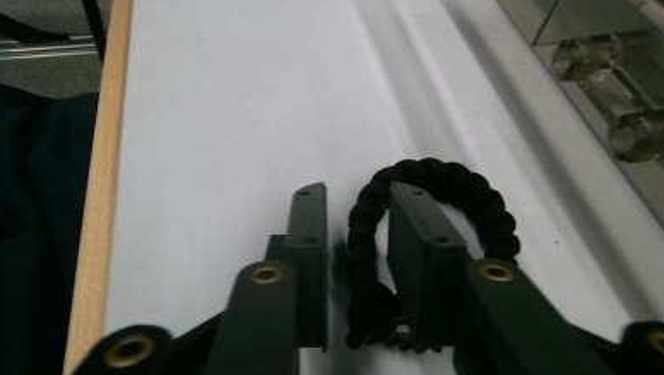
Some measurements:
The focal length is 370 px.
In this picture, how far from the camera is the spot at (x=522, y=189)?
5.1 inches.
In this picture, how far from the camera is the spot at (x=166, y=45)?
6.0 inches.
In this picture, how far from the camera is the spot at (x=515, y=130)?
5.6 inches.
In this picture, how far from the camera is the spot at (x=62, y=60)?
40.7 inches.
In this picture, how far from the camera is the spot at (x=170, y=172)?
4.7 inches.
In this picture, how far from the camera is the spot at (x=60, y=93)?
38.6 inches.
